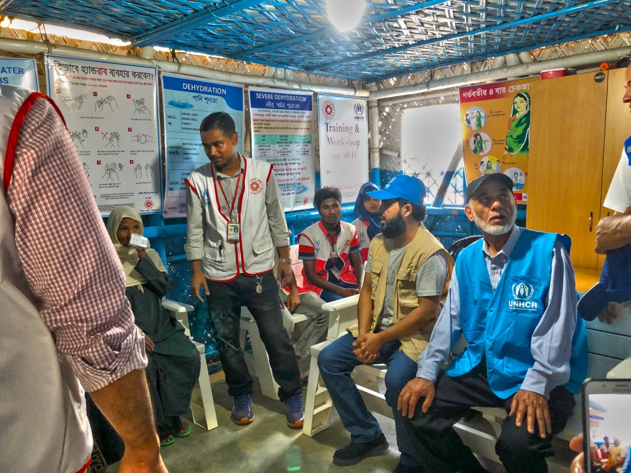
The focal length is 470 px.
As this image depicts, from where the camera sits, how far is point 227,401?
11.5 feet

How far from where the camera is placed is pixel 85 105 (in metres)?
3.20

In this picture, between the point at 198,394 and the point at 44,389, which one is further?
the point at 198,394

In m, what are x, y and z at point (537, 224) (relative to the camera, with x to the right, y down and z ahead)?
(1.79, -0.10, 3.81)

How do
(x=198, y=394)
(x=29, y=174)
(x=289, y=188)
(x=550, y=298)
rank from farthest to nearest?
(x=289, y=188) > (x=198, y=394) > (x=550, y=298) > (x=29, y=174)

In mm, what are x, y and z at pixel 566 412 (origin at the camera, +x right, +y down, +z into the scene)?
(1071, 752, 2014)

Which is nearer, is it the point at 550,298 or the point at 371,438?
the point at 550,298

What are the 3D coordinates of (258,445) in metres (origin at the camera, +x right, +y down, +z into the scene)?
(-0.35, 1.29, 2.90)

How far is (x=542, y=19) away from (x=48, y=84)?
3.32 metres

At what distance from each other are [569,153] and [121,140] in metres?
3.32

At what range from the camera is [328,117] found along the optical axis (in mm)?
4957

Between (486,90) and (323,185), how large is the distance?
1.83 m

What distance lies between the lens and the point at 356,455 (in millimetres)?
2656

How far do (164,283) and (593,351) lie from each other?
2.46 metres

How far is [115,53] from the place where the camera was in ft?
11.2

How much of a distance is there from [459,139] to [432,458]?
3.47 m

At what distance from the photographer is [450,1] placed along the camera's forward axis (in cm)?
288

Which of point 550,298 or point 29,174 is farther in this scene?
point 550,298

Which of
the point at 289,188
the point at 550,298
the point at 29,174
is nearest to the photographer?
the point at 29,174

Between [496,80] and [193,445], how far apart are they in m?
3.97

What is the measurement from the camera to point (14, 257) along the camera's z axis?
79 cm

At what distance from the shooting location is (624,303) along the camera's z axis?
204 cm

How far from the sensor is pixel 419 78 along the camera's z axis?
4961mm
